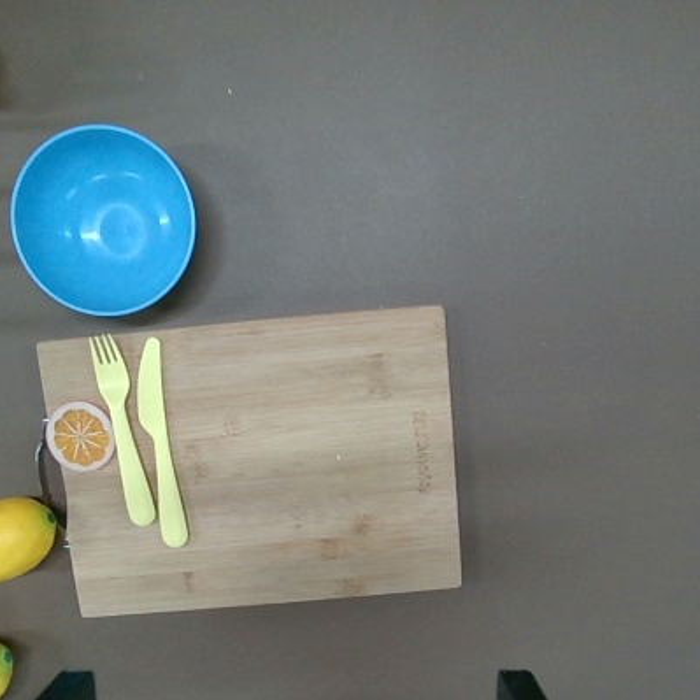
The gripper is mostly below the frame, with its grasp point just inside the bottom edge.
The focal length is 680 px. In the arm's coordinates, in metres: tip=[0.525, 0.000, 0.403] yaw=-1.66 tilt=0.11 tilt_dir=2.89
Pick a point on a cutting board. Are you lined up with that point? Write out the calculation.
Cutting board: at (309, 420)
Going straight down, the gripper lands at: (336, 410)
Error right in the picture ≈ -0.021 m
Error up in the picture ≈ -0.008 m
Picture right, in the arm's axes = (cos(yaw), sin(yaw)) = (cos(-1.66), sin(-1.66)) = (-0.089, -0.996)
Picture up, in the arm's axes = (-sin(yaw), cos(yaw)) = (0.996, -0.089)
Move = error right × picture right + error up × picture up = -0.021 × (-0.089, -0.996) + (-0.008) × (0.996, -0.089) = (-0.006, 0.022) m
Target = tip + move = (0.525, 0.000) + (-0.006, 0.022) = (0.519, 0.022) m
Distance to move = √((-0.006)² + 0.022²) = 0.023 m
Lined up (within 0.02 m)? 0.023 ≥ 0.02, so no
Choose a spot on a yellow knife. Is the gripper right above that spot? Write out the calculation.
Yellow knife: at (150, 381)
Going straight down, the gripper lands at: (336, 410)
Error right in the picture ≈ -0.150 m
Error up in the picture ≈ 0.027 m
Picture right, in the arm's axes = (cos(yaw), sin(yaw)) = (cos(-1.66), sin(-1.66)) = (-0.089, -0.996)
Picture up, in the arm's axes = (-sin(yaw), cos(yaw)) = (0.996, -0.089)
Move = error right × picture right + error up × picture up = -0.150 × (-0.089, -0.996) + 0.027 × (0.996, -0.089) = (0.040, 0.147) m
Target = tip + move = (0.525, 0.000) + (0.040, 0.147) = (0.565, 0.147) m
Distance to move = √(0.040² + 0.147²) = 0.152 m
Lined up (within 0.02 m)? 0.152 ≥ 0.02, so no
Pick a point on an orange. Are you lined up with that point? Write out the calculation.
Orange: at (79, 430)
Going straight down, the gripper lands at: (336, 410)
Error right in the picture ≈ -0.211 m
Error up in the picture ≈ -0.013 m
Picture right, in the arm's axes = (cos(yaw), sin(yaw)) = (cos(-1.66), sin(-1.66)) = (-0.089, -0.996)
Picture up, in the arm's axes = (-sin(yaw), cos(yaw)) = (0.996, -0.089)
Move = error right × picture right + error up × picture up = -0.211 × (-0.089, -0.996) + (-0.013) × (0.996, -0.089) = (0.006, 0.211) m
Target = tip + move = (0.525, 0.000) + (0.006, 0.211) = (0.531, 0.211) m
Distance to move = √(0.006² + 0.211²) = 0.211 m
Lined up (within 0.02 m)? 0.211 ≥ 0.02, so no
